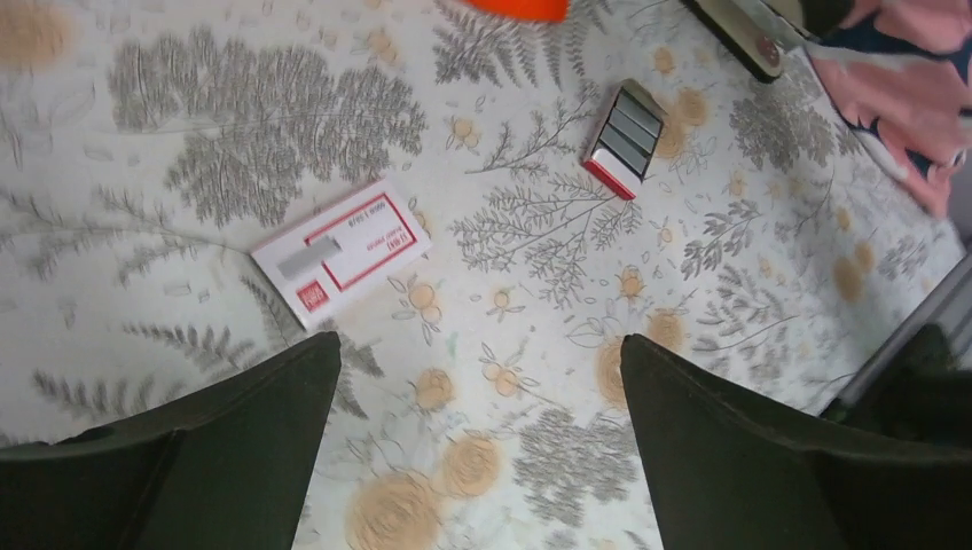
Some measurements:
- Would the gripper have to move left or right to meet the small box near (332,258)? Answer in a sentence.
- It's left for the small box near (332,258).
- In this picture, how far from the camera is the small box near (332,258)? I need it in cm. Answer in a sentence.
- The depth is 21.0 cm.
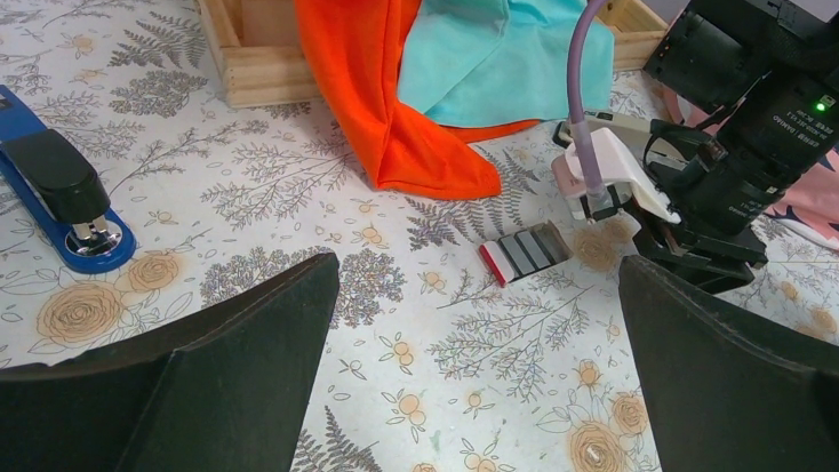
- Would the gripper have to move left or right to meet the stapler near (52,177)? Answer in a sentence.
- It's left for the stapler near (52,177).
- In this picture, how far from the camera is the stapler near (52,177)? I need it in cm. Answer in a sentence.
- The depth is 25.9 cm.
